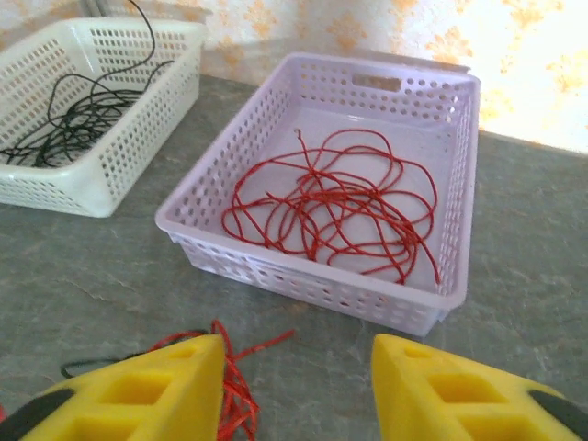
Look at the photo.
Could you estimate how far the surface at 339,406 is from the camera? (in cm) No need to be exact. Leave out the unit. 28
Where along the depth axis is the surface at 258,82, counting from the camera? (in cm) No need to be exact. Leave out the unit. 64
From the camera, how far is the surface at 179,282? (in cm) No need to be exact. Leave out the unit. 36
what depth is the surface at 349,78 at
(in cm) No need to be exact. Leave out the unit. 49
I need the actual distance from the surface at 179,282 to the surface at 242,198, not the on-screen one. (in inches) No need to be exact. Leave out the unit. 5
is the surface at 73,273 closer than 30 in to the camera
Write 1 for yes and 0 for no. 1
